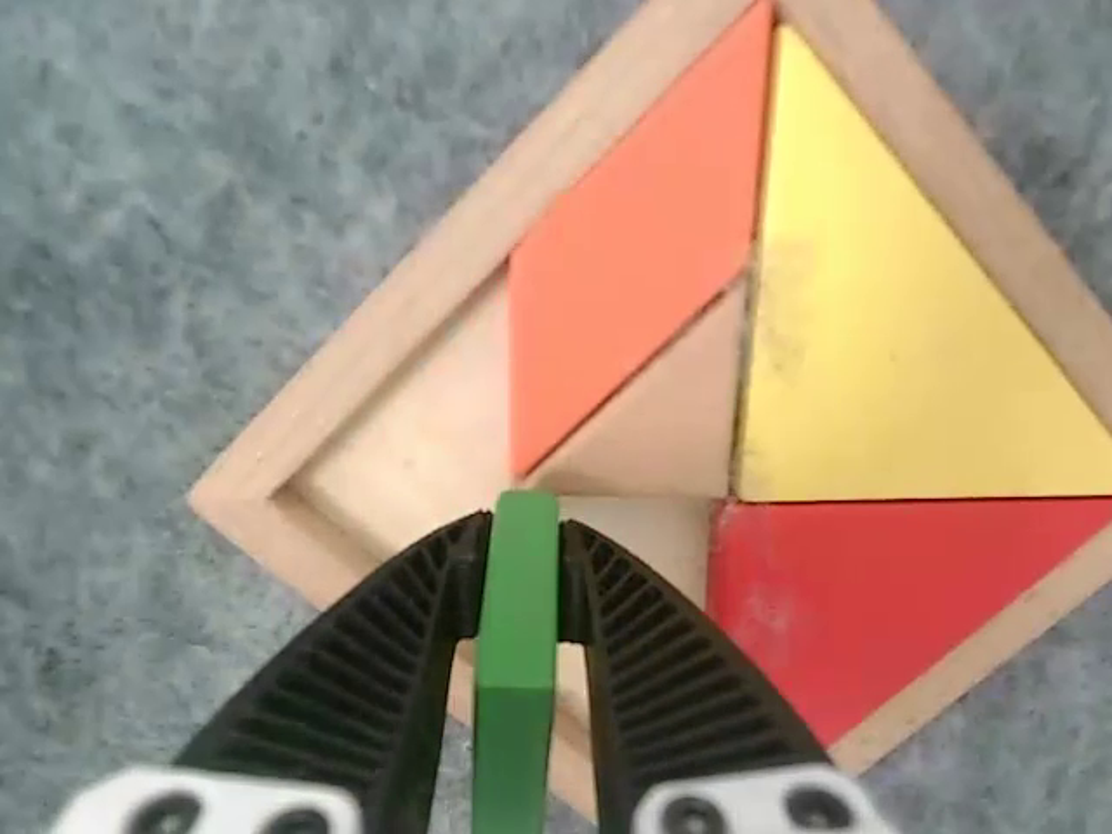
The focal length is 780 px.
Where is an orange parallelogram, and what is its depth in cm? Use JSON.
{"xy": [635, 261], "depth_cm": 11.4}
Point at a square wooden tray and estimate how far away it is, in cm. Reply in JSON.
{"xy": [419, 304], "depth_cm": 11.5}
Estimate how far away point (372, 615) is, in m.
0.10
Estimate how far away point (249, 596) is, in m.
0.14
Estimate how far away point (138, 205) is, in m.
0.12
